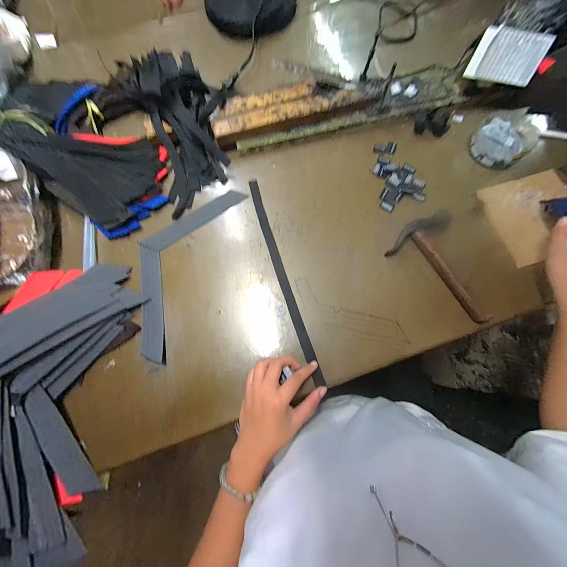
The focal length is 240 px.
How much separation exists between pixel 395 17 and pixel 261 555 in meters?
0.960

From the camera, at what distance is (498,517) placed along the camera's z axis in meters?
0.183

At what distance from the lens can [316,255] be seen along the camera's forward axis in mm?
409

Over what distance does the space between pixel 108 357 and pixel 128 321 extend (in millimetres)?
58

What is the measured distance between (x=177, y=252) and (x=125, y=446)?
11.46 inches

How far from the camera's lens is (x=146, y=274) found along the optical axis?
1.270ft

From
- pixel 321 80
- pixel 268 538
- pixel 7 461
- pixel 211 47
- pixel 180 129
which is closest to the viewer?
pixel 268 538

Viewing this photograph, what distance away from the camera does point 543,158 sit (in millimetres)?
464

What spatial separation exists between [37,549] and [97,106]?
2.195ft

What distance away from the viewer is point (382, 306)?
0.386 m

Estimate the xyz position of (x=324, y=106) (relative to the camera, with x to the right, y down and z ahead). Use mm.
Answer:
(77, -330, 446)

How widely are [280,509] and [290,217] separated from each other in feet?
1.267

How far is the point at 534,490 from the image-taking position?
0.209 metres

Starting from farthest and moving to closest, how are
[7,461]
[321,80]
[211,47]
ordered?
1. [211,47]
2. [321,80]
3. [7,461]

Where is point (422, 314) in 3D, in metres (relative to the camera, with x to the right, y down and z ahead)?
(0.221, 0.049, 0.382)

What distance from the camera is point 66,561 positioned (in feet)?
0.935

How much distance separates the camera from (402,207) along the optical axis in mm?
433

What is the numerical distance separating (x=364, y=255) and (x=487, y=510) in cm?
31.7

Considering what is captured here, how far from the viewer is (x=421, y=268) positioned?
400 millimetres

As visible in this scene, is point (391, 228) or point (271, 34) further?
point (271, 34)

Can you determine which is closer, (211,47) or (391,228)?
(391,228)

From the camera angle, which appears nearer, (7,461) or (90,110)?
(7,461)

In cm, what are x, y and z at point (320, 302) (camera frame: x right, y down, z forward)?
(5.9, 3.1, 38.5)
